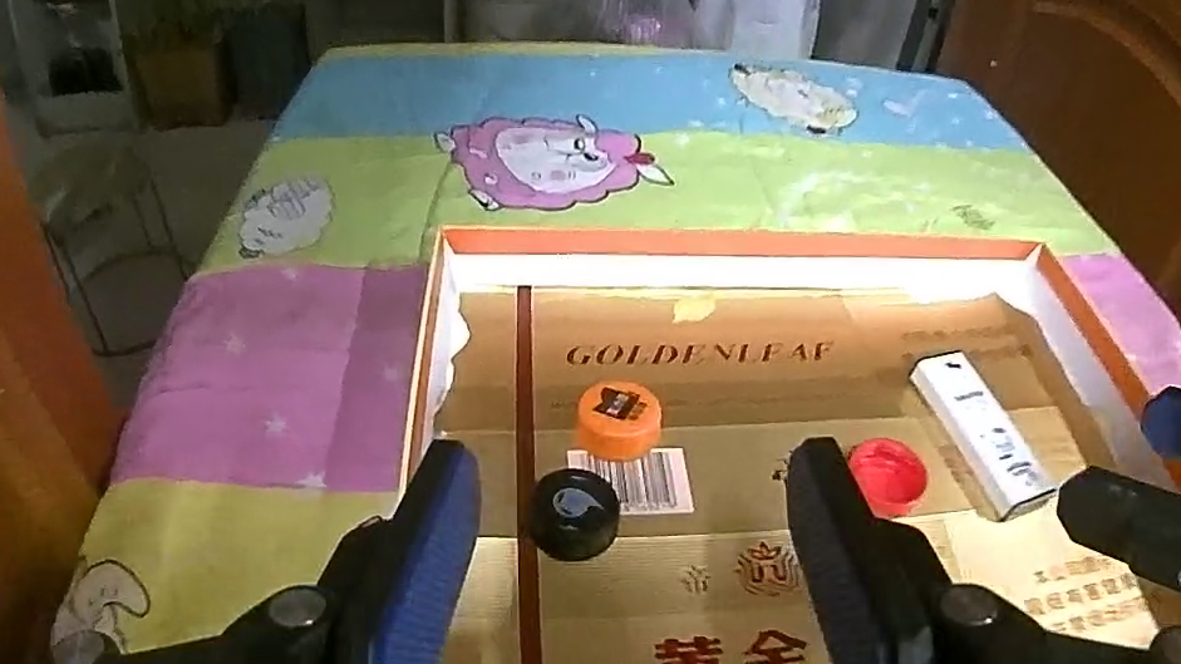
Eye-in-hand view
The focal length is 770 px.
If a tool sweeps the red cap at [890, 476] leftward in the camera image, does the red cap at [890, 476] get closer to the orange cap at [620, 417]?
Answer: yes
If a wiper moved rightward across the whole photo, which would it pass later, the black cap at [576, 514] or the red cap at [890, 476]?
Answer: the red cap
